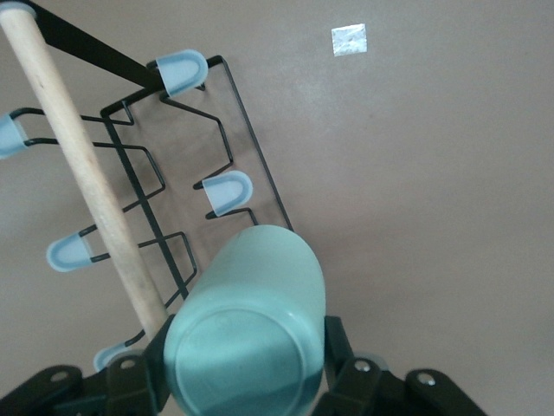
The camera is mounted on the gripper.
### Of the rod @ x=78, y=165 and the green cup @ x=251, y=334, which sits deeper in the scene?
The rod.

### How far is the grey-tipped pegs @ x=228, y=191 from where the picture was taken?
0.179 m.

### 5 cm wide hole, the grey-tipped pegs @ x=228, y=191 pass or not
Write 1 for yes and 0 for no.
1

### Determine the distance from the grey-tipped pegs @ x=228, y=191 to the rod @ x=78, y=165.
0.070 m.

